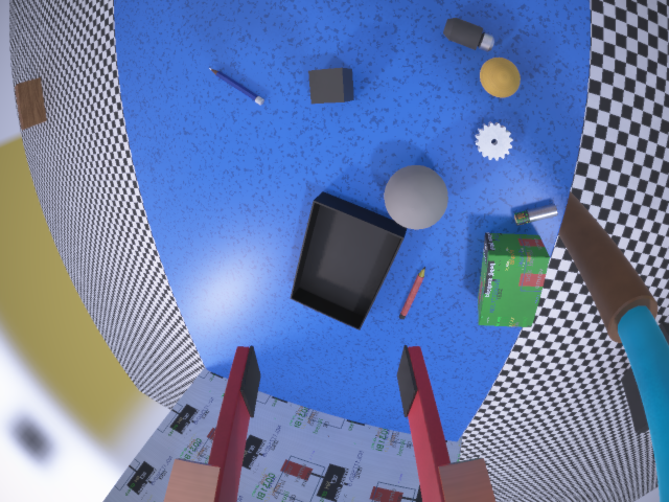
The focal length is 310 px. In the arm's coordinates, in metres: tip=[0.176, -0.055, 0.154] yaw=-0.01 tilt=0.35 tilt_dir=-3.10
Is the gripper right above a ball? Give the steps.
Ball: pixel (416, 197)
Where the gripper would land: (401, 198)
Gap right in the image: about 0.015 m
Gap up in the image: about 0.004 m
Image right, in the arm's axes = (cos(yaw), sin(yaw)) = (cos(-0.01), sin(-0.01)) = (1.000, -0.010)
Image up, in the arm's axes = (-sin(yaw), cos(yaw)) = (0.010, 1.000)
Move = gap right * image right + gap up * image up = 0.015 * (1.000, -0.010) + 0.004 * (0.010, 1.000) = (0.015, 0.004) m
Target = tip + move = (0.176, -0.055) + (0.015, 0.004) = (0.191, -0.051) m
Distance to move = sqrt(0.015^2 + 0.004^2) = 0.016 m
Lined up (within 0.02 m)? 0.016 < 0.02, so yes
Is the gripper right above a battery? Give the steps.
Battery: pixel (535, 214)
Where the gripper would land: (401, 198)
Gap right in the image: about 0.149 m
Gap up in the image: about -0.010 m
Image right, in the arm's axes = (cos(yaw), sin(yaw)) = (cos(-0.01), sin(-0.01)) = (1.000, -0.010)
Image up, in the arm's axes = (-sin(yaw), cos(yaw)) = (0.010, 1.000)
Move = gap right * image right + gap up * image up = 0.149 * (1.000, -0.010) + (-0.010) * (0.010, 1.000) = (0.149, -0.011) m
Target = tip + move = (0.176, -0.055) + (0.149, -0.011) = (0.325, -0.066) m
Distance to move = sqrt(0.149^2 + (-0.011)^2) = 0.149 m
Lined up (within 0.02 m)? 0.149 >= 0.02, so no
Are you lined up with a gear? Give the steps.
Gear: pixel (500, 140)
Where the gripper would land: (401, 198)
Gap right in the image: about 0.091 m
Gap up in the image: about 0.062 m
Image right, in the arm's axes = (cos(yaw), sin(yaw)) = (cos(-0.01), sin(-0.01)) = (1.000, -0.010)
Image up, in the arm's axes = (-sin(yaw), cos(yaw)) = (0.010, 1.000)
Move = gap right * image right + gap up * image up = 0.091 * (1.000, -0.010) + 0.062 * (0.010, 1.000) = (0.092, 0.061) m
Target = tip + move = (0.176, -0.055) + (0.092, 0.061) = (0.268, 0.006) m
Distance to move = sqrt(0.092^2 + 0.061^2) = 0.110 m
Lined up (within 0.02 m)? 0.110 >= 0.02, so no
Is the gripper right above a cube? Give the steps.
Cube: pixel (331, 85)
Where the gripper would land: (401, 198)
Gap right in the image: about -0.079 m
Gap up in the image: about 0.100 m
Image right, in the arm's axes = (cos(yaw), sin(yaw)) = (cos(-0.01), sin(-0.01)) = (1.000, -0.010)
Image up, in the arm's axes = (-sin(yaw), cos(yaw)) = (0.010, 1.000)
Move = gap right * image right + gap up * image up = -0.079 * (1.000, -0.010) + 0.100 * (0.010, 1.000) = (-0.078, 0.101) m
Target = tip + move = (0.176, -0.055) + (-0.078, 0.101) = (0.098, 0.046) m
Distance to move = sqrt((-0.078)^2 + 0.101^2) = 0.128 m
Lined up (within 0.02 m)? 0.128 >= 0.02, so no
